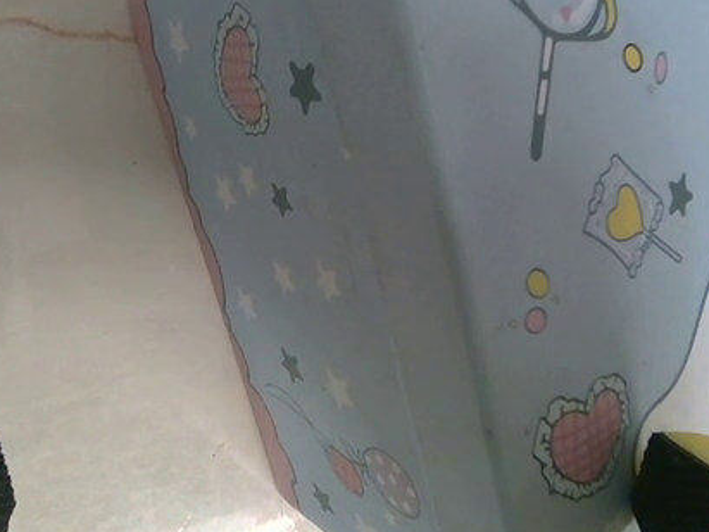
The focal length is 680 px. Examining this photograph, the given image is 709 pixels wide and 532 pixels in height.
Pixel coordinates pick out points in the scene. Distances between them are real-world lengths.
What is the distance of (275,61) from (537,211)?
0.037m

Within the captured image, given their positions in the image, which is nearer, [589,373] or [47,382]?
[589,373]

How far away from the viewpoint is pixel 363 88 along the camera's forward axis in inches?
2.82

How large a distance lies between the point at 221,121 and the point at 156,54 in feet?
0.076

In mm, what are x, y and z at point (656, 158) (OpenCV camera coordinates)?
(39, -14, 90)

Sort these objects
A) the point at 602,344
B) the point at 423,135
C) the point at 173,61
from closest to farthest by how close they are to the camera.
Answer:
the point at 423,135, the point at 602,344, the point at 173,61

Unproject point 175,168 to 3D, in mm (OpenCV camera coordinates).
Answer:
(-34, -19, 127)

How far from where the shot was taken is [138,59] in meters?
0.120

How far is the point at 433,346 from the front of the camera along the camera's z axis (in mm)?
80

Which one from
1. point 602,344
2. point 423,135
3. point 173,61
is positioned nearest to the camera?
point 423,135

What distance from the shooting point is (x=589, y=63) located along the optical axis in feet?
0.259

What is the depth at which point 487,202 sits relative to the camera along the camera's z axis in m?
0.073

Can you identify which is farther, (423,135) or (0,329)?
(0,329)

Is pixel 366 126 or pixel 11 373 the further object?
pixel 11 373

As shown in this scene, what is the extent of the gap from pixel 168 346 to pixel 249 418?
0.026m

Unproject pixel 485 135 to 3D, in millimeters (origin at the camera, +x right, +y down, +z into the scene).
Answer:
(14, -14, 71)

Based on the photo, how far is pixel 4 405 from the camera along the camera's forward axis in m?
0.115

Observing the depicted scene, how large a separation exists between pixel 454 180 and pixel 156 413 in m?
0.088

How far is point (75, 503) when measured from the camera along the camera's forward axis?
4.94 inches

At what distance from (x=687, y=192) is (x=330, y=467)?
0.235 feet

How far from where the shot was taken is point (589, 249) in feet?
0.275

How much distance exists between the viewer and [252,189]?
0.337 ft

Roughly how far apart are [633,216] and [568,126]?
1.8cm
